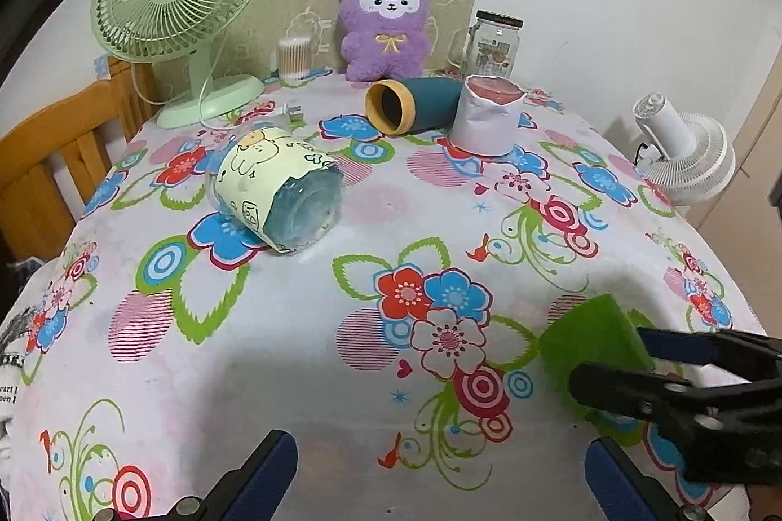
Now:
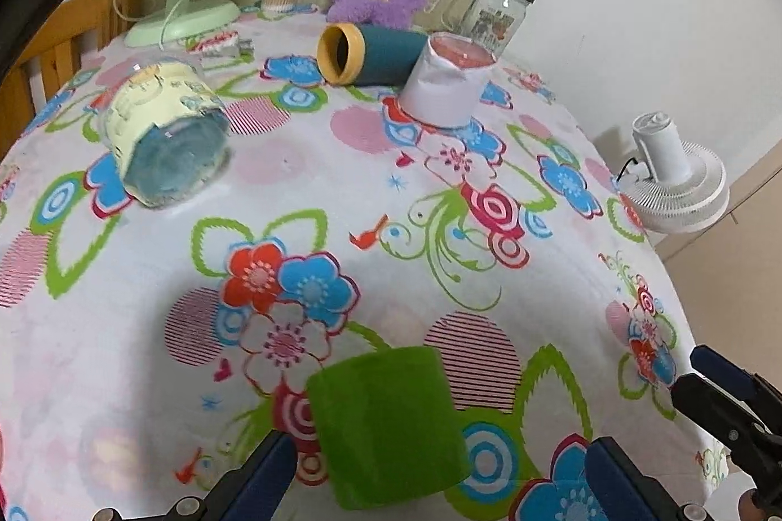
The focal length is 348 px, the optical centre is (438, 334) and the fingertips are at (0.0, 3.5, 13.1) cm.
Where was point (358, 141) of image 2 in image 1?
[438, 179]
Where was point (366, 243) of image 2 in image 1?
[481, 257]
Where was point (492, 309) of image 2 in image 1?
[586, 290]
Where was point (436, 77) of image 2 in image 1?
[482, 115]
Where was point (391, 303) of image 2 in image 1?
[516, 297]
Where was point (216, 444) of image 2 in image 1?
[414, 426]
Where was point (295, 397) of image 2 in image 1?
[469, 377]
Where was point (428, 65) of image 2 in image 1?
[473, 106]
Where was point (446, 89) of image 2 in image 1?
[492, 124]
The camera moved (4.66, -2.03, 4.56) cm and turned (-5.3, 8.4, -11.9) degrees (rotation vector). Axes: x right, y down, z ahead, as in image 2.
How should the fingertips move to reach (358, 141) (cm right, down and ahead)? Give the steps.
In image 1: (438, 179)
Lens distortion: too large to triangulate
Depth by eye ≈ 21.2 cm
Right of the camera ≈ -5.6 cm
Down from the camera ≈ -13.6 cm
Offset = (right, down, depth) - fingertips = (-5.6, -13.6, 21.2) - (0.0, 3.5, 13.1) = (-5.6, -17.1, 8.1) cm
Between the fingers? no
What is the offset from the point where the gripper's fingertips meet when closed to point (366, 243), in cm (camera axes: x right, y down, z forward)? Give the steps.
In image 1: (481, 257)
Lens distortion: small
With the camera's turn undone = (481, 257) rotated by (5.3, -8.4, 11.9) degrees = (449, 229)
Parallax in x = 449 - 366 = 83 px
Pixels from centre = 449 - 438 = 11 px
Depth = (focal length · move right - pixels from centre · move ahead) / parallax = (348 · 4.66 - 11 · 4.56) / 83 = (1621.68 - 50.16) / 83 = 1571.52 / 83 = 18.9 cm
Right of the camera ≈ -4.1 cm
Down from the camera ≈ -5.1 cm
Offset = (right, down, depth) - fingertips = (-4.1, -5.1, 18.9) - (0.0, 3.5, 13.1) = (-4.1, -8.6, 5.8) cm
Between the fingers? no
